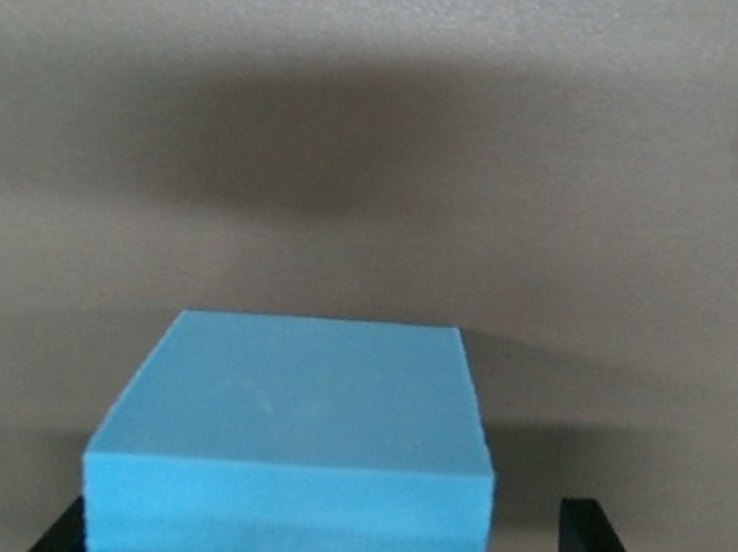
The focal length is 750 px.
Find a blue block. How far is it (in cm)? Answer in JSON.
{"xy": [290, 477], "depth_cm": 10.9}
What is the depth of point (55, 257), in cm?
15.9
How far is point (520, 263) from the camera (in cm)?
16.0
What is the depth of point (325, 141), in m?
0.153
